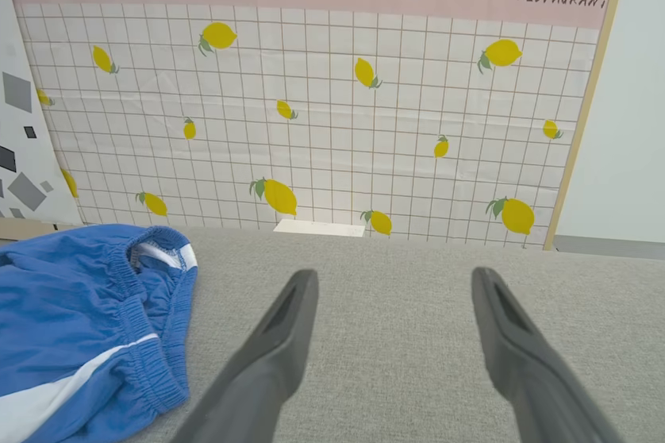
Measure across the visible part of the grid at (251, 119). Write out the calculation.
Actual size: about 124.8 cm
Endpoints: (46, 107), (572, 138)
Size in pixels = sqrt((572 - 46)^2 + (138 - 107)^2) = 527 px
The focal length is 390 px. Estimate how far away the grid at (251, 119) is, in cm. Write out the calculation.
Distance = focal length * actual size / size in pixels = 390 * 124.8 / 527 = 92.4 cm
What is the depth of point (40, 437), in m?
0.200
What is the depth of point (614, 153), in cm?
101.7
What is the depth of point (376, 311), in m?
0.324
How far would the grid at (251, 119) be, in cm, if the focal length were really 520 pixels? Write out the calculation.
Distance = focal length * actual size / size in pixels = 520 * 124.8 / 527 = 123.1 cm
